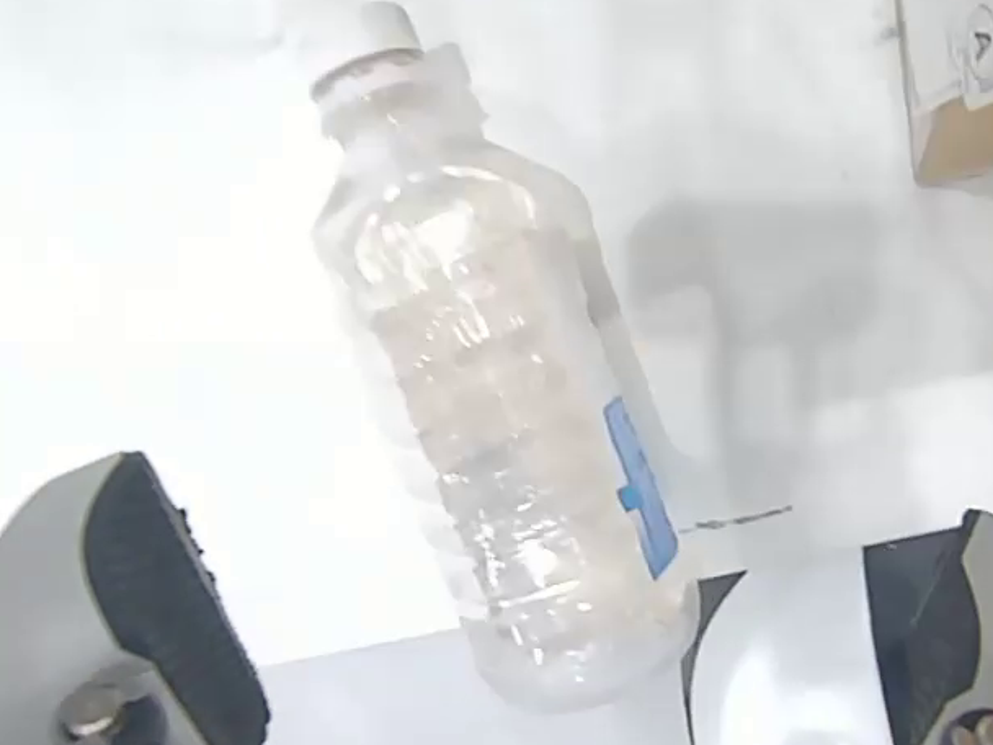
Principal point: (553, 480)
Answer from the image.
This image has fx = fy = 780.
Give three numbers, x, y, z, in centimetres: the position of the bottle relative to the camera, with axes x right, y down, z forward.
(-2.6, -5.5, 18.8)

